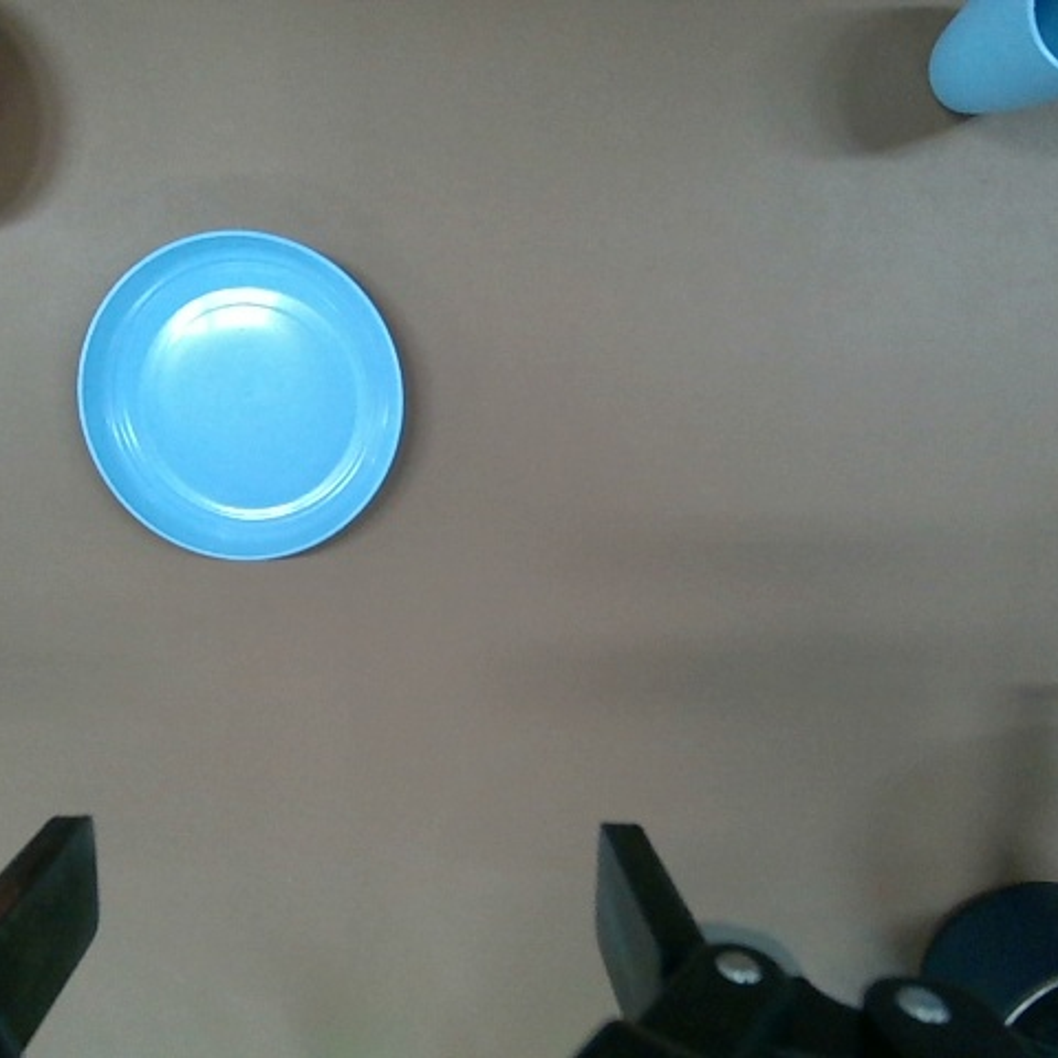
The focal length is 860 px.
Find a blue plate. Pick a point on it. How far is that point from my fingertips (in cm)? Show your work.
Where the fingertips would meet: at (354, 843), depth ~ 16.4 cm
Blue plate: at (241, 397), depth ~ 52.9 cm
Forward = object depth - fingertip depth = 52.9 - 16.4 = 36.5 cm
Right of the fingertips ~ -9.4 cm
Down from the fingertips ~ -14.3 cm
Straight-line distance = sqrt(forward**2 + right**2 + down**2) = sqrt(36.5**2 + (-9.4)**2 + (-14.3)**2) = 40.3 cm
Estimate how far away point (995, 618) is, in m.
0.547
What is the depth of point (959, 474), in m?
0.529
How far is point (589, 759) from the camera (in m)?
0.577
